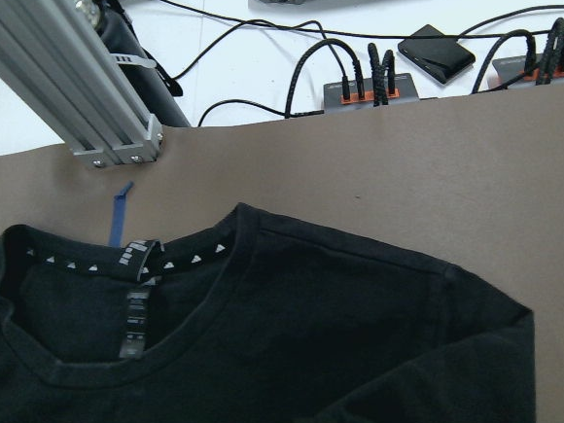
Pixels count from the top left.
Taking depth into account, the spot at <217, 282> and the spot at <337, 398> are 11 centimetres apart.
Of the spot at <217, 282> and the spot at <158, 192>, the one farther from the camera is the spot at <158, 192>.
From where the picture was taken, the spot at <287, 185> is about 34 centimetres away.
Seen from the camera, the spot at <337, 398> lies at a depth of 27 centimetres.
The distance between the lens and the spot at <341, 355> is 28 centimetres.
